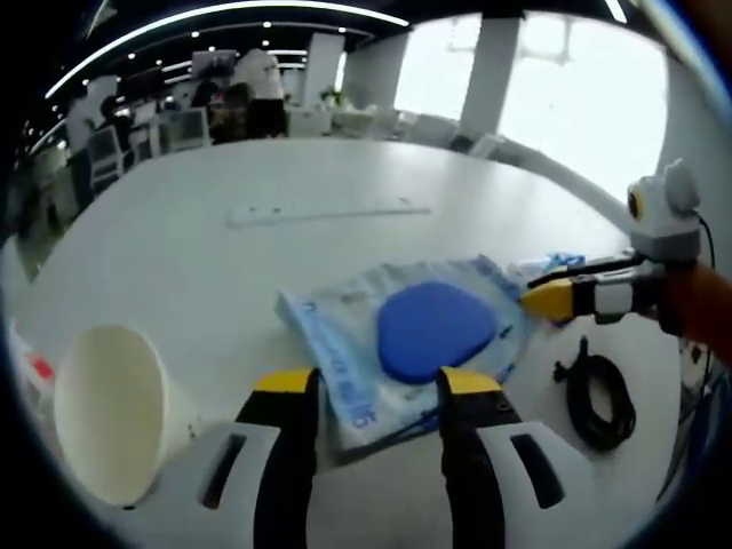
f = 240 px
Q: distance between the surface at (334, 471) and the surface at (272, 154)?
617 mm.
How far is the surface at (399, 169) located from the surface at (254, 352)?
503 mm.
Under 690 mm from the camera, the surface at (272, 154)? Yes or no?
Yes.
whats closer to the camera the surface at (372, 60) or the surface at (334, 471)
The surface at (334, 471).
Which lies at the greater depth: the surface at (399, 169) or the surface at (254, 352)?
The surface at (399, 169).
